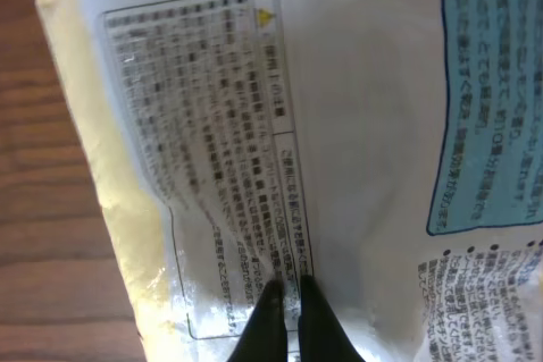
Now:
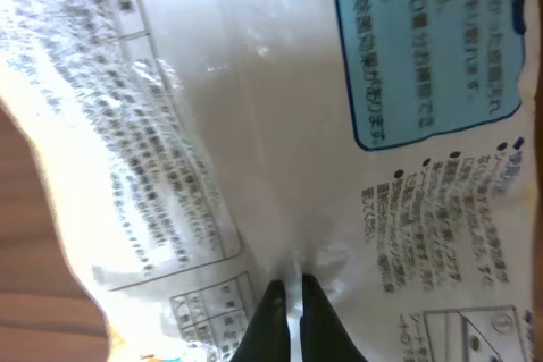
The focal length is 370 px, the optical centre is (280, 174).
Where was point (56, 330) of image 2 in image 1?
[32, 360]
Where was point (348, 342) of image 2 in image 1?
on the gripper
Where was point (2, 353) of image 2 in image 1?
out of view
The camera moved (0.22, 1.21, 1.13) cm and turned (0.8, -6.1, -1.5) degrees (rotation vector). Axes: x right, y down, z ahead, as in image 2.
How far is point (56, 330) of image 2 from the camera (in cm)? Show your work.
In image 1: (32, 360)
Lens distortion: small
Without the rotation = (32, 360) rotated by (-0.8, 6.1, 1.5) degrees = (80, 349)
Disparity in x = 80 − 56 = 24 px
Pixels from centre = 80 − 280 = -200 px
Depth = (focal length × move right − pixels from centre × move ahead) / disparity = (370 × 0.22 − (-200) × 1.13) / 24 = (81.4 − (-226)) / 24 = 307.4 / 24 = 12.8 cm
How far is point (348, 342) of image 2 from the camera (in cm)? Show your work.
In image 1: it moves with the camera, so can't triangulate
Depth by eye ≈ 6.2 cm
